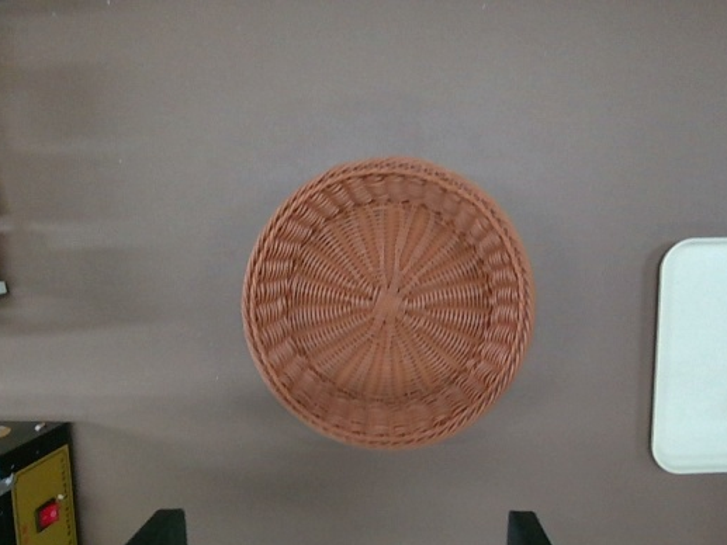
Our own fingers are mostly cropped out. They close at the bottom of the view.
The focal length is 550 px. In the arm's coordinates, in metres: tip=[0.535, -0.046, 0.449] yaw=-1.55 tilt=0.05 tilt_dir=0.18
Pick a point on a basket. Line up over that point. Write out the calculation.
Basket: at (388, 302)
Spot straight below the gripper: (381, 345)
Offset right in the picture: about 0.008 m
Offset up in the picture: about 0.047 m
Picture right, in the arm's axes = (cos(yaw), sin(yaw)) = (cos(-1.55), sin(-1.55)) = (0.021, -1.000)
Picture up, in the arm's axes = (-sin(yaw), cos(yaw)) = (1.000, 0.021)
Move = offset right * picture right + offset up * picture up = 0.008 * (0.021, -1.000) + 0.047 * (1.000, 0.021) = (0.047, -0.007) m
New position = tip + move = (0.535, -0.046) + (0.047, -0.007) = (0.582, -0.053) m
Distance to move = sqrt(0.047^2 + (-0.007)^2) = 0.048 m
Already lined up (within 0.02 m)? 0.048 >= 0.02, so no
